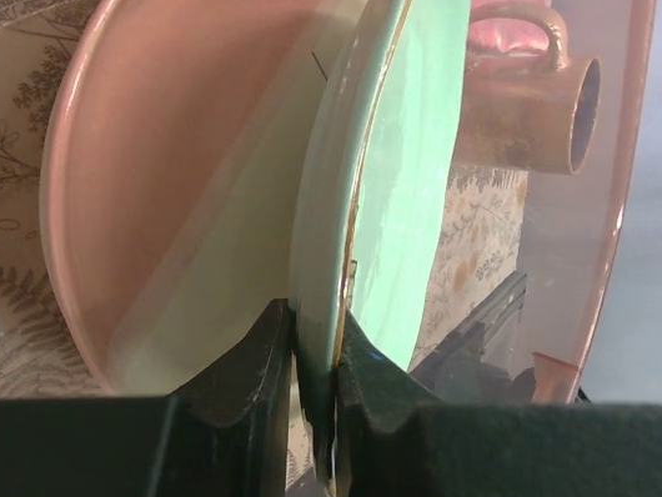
[request] Depth estimate for the point at (190, 234), please. In cm, please. Answer in a sentence.
[reply] The depth is 15.8 cm.
[request] Which would the camera see as farther away: the point at (249, 324) or the point at (252, 340)? Answer in a sentence.
[reply] It would be the point at (249, 324).
[request] What depth would a depth sensor at the camera report for the point at (466, 299)? In cm, please. Answer in a sentence.
[reply] I'd say 59.7 cm.
[request] In this picture, how far from the camera is the point at (286, 90)? In cm, please. Answer in a sentence.
[reply] It's about 18.3 cm away.
[request] Tell me the distance from the camera to the point at (281, 171). In cm, please. Tell me briefly.
[reply] 18.7 cm from the camera.
[request] How far away does the point at (56, 24) sit from the point where this was shot? In cm, please. Answer in a sentence.
[reply] That's 16.8 cm.
[request] distance between the point at (286, 90) and the point at (466, 299)? In cm, please. Answer in a sentence.
[reply] That's roughly 46.7 cm.
